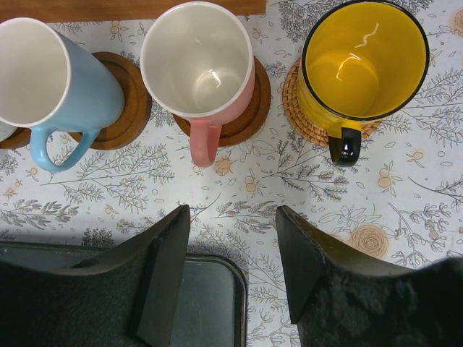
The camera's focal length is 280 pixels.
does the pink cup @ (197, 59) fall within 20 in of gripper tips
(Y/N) Y
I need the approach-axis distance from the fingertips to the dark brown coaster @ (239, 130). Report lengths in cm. 14.8
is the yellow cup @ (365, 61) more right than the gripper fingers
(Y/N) Y
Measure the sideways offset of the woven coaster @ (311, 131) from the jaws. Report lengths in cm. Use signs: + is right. 8.0
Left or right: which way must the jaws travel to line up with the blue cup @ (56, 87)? left
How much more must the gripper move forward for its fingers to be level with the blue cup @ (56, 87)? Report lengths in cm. 16.6
